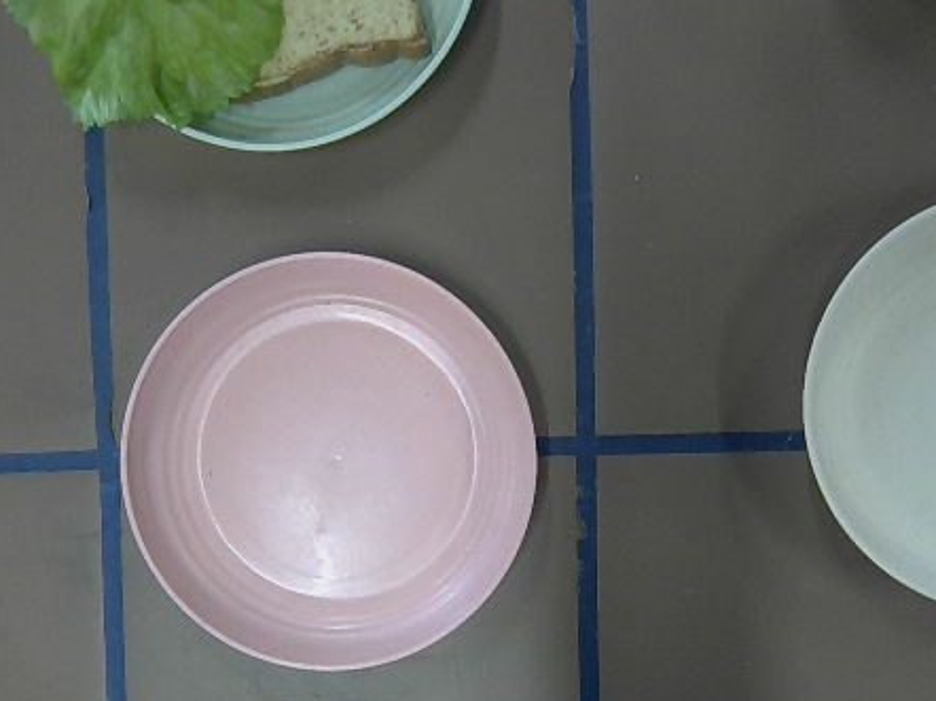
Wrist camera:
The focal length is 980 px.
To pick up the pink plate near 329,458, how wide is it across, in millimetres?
203
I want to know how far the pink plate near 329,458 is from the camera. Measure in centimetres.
49.7
